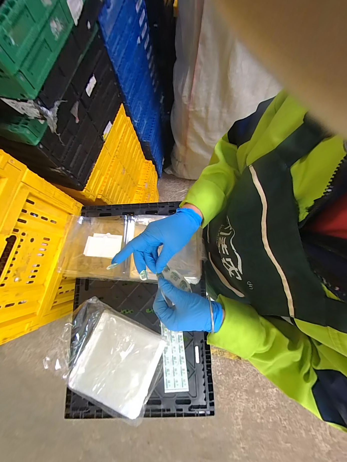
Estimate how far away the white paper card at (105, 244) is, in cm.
54.0
